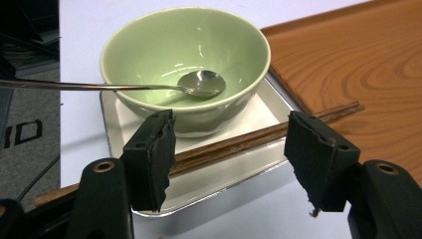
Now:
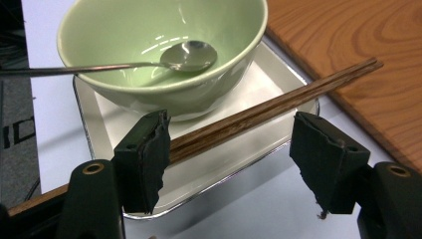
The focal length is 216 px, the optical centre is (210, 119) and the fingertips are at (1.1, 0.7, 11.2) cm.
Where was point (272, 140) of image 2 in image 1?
[266, 162]
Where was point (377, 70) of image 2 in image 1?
[359, 112]
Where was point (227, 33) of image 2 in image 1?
[236, 67]
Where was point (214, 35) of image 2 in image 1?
[224, 68]
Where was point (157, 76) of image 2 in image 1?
[171, 96]
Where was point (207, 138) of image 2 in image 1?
[211, 154]
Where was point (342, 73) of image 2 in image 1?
[330, 111]
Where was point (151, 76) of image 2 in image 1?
[166, 95]
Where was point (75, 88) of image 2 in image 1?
[101, 99]
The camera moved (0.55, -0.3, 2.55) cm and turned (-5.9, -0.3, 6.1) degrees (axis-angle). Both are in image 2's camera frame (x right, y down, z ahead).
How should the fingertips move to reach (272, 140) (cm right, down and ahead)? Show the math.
Match in image 1: (266, 162)
Lens distortion: small
With the camera's turn undone = (266, 162) rotated by (5.9, 0.3, -6.1) degrees = (269, 133)
Shift in y = 133 - 140 = -7 px, too small to triangulate
Depth by eye ~ 14.9 cm
Right of the camera = (x - centre x) * depth / focal length = (272 - 210) * 14.9 / 216 = 4.3 cm
Down from the camera = (y - centre y) * depth / focal length = (140 - 119) * 14.9 / 216 = 1.4 cm
From the fingertips = (right, down, depth) - fingertips = (4.3, 1.4, 14.9) - (1.1, 0.7, 11.2) = (3.2, 0.7, 3.7) cm
Between the fingers? no
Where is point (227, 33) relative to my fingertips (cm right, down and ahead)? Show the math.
Match in image 1: (236, 67)
Lens distortion: small
With the camera's turn undone = (236, 67) rotated by (5.9, 0.3, -6.1) degrees = (231, 40)
Shift in y = 40 - 33 = 7 px, too small to triangulate
Depth by eye ~ 17.0 cm
Right of the camera = (x - centre x) * depth / focal length = (227 - 210) * 17.0 / 216 = 1.3 cm
Down from the camera = (y - centre y) * depth / focal length = (33 - 119) * 17.0 / 216 = -6.8 cm
From the fingertips = (right, down, depth) - fingertips = (1.3, -6.8, 17.0) - (1.1, 0.7, 11.2) = (0.2, -7.5, 5.8) cm
Between the fingers? no
